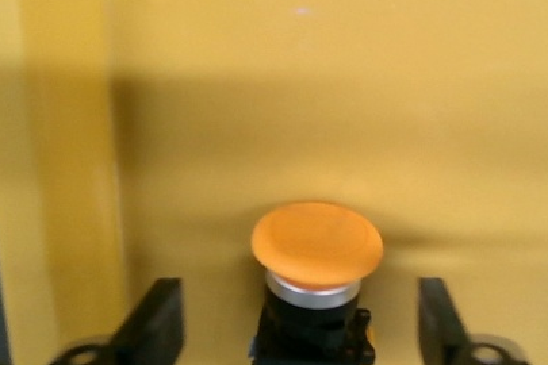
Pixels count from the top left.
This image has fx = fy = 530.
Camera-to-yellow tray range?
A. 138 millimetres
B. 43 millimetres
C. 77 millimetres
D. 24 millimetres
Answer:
A. 138 millimetres
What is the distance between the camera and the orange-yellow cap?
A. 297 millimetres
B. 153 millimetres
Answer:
B. 153 millimetres
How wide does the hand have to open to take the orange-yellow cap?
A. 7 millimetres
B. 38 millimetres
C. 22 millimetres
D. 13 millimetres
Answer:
B. 38 millimetres
